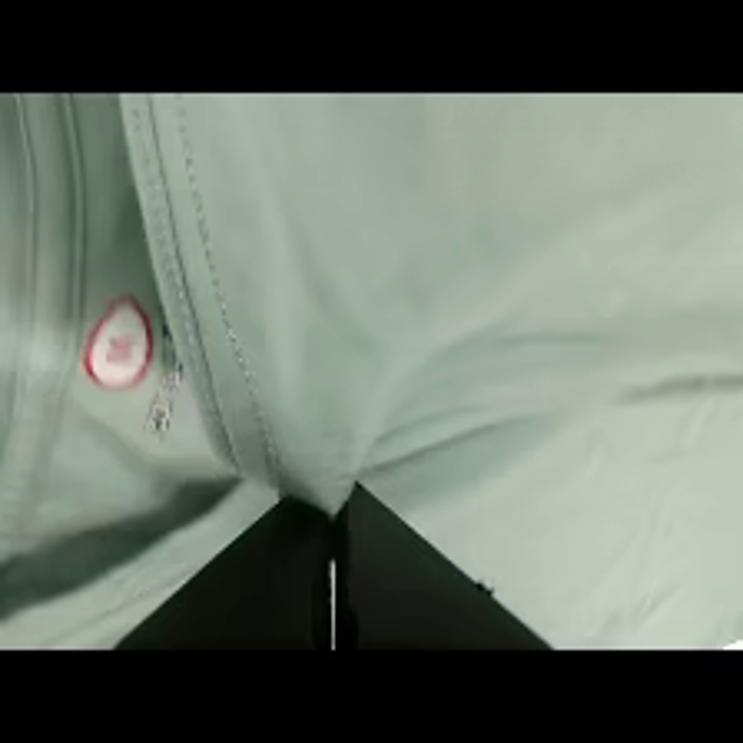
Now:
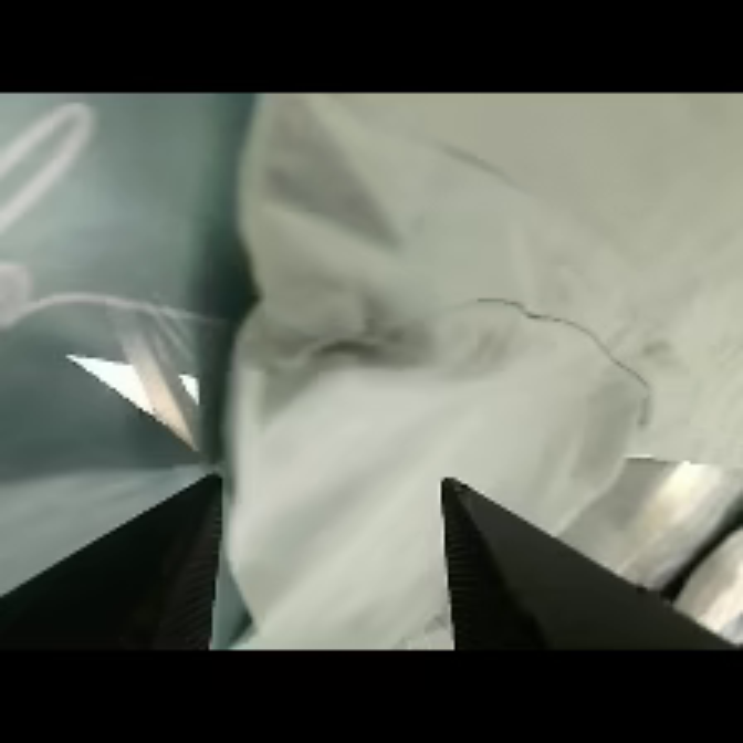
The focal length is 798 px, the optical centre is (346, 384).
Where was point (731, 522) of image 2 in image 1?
out of view
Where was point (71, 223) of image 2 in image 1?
out of view
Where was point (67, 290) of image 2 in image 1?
out of view
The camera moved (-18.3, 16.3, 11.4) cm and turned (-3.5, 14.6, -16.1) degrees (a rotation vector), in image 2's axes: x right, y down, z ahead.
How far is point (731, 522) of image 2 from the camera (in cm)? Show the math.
In image 1: out of view, so can't triangulate
Estimated depth ~ 74.2 cm
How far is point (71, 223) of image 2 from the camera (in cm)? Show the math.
In image 1: out of view, so can't triangulate
Estimated depth ~ 12.0 cm
